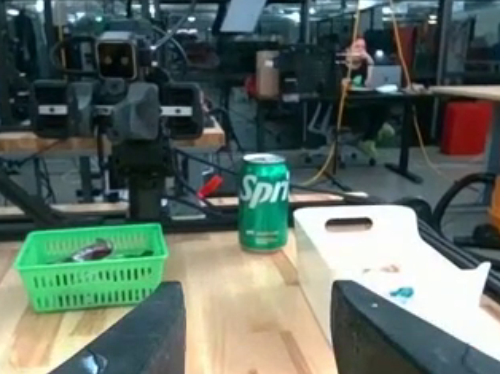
1. Estimate the actual length of the green can.
124 mm
2. width check, the green can vs 100 mm: is it wider
Yes or no?
no
3. Which has the larger depth value, the green basket seen at (117, 280) or the green can?
the green can
4. How wide is the green basket seen at (117, 280), so I know how far to open the claw?
140 mm
5. Please estimate how far the green can seen at (265, 182) lies from the green basket seen at (117, 280).
227 mm
